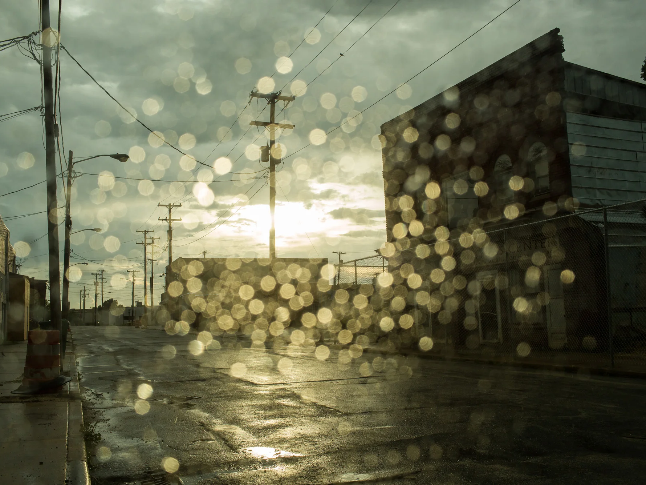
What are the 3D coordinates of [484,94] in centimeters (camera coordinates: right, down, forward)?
(557, -510, 2054)

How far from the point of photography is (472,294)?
2109 centimetres

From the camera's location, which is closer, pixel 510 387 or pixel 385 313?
pixel 510 387

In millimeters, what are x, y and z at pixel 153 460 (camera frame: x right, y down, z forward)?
(-1615, 2082, 5702)

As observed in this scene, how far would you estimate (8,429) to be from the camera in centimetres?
693

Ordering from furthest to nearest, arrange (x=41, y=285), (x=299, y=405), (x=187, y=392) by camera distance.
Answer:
1. (x=41, y=285)
2. (x=187, y=392)
3. (x=299, y=405)

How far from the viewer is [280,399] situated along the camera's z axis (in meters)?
9.39

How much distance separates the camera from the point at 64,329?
18.0m

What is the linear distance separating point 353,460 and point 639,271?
14.2 meters

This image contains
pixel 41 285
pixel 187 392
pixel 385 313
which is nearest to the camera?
pixel 187 392

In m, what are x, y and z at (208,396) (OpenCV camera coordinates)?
(-1.89, 2.55, 9.88)

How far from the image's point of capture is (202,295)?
65.1 meters

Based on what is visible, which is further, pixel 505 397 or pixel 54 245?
pixel 54 245

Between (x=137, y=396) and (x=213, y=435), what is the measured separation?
3.89 metres

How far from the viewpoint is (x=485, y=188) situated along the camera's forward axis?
2040 cm

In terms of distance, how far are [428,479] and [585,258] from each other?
13411 mm

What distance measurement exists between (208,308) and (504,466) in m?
57.0

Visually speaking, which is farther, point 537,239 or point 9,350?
point 9,350

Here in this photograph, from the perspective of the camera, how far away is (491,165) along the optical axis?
20.1 m

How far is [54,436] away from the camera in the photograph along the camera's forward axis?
6472 millimetres

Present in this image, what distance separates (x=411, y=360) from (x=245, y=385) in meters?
6.69

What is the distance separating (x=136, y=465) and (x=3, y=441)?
5.69 ft

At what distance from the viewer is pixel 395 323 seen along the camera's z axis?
25066 millimetres
